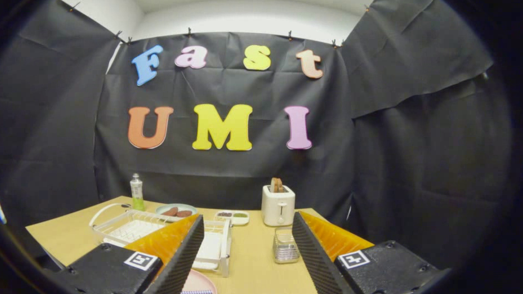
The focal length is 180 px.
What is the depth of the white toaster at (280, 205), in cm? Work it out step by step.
True size ≈ 13.3 cm
Opposite edges: (261, 205), (294, 206)
Size in pixels = √((294 − 261)² + (206 − 205)²) = 33 px
Depth = focal length × true size / size in pixels = 180 × 13.3 / 33 = 72.5 cm
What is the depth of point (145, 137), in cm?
99.8
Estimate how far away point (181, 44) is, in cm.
106.7
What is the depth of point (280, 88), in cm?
109.9
